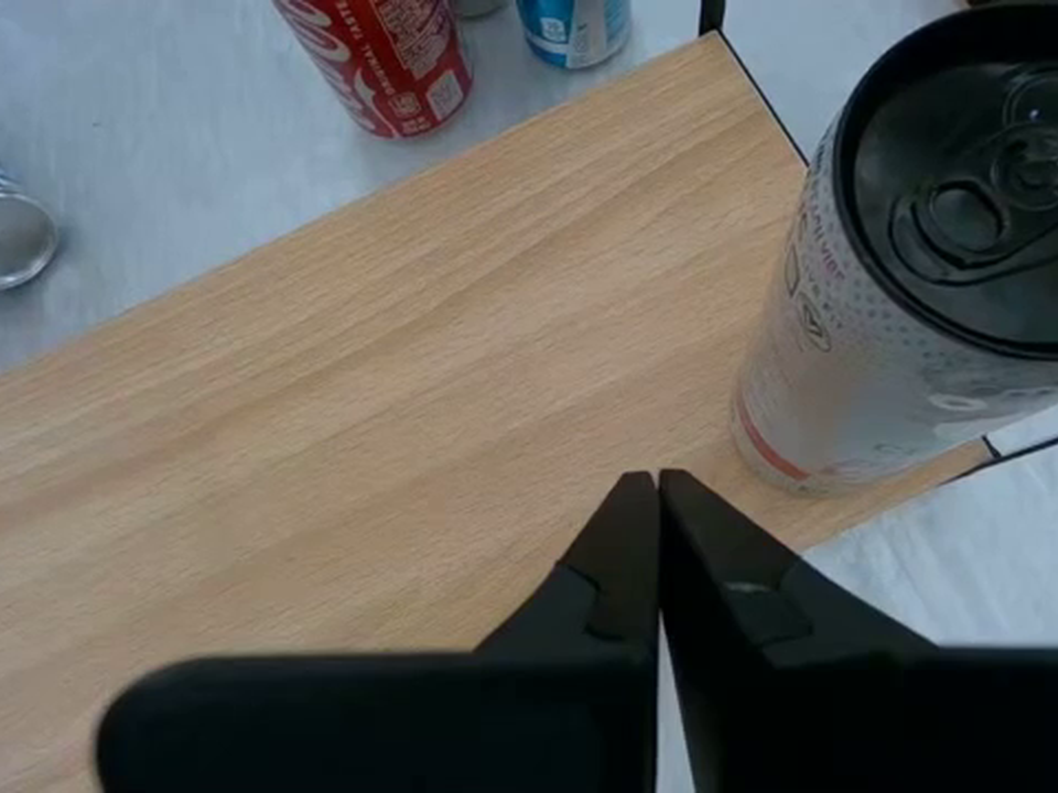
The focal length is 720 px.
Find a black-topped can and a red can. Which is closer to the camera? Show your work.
Black-topped can: at (1023, 227), depth ~ 10.2 cm
Red can: at (382, 47), depth ~ 27.8 cm
Comparison: 10.2 < 27.8
Closer to the camera: black-topped can
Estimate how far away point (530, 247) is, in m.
0.274
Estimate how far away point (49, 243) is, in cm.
33.5
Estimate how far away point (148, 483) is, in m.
0.267
